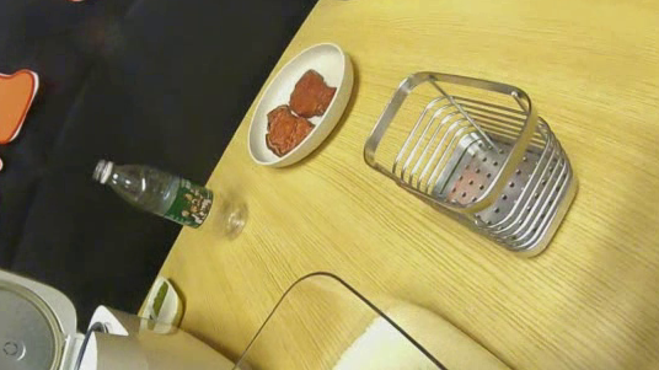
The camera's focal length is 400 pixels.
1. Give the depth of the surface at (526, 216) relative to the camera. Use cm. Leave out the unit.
21.4
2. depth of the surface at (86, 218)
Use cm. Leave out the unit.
66.2
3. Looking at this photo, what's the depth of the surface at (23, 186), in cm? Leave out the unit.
57.4
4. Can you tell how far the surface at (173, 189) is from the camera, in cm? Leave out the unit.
48.1
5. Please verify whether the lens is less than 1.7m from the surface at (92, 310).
Yes
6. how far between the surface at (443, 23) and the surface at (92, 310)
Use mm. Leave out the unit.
914
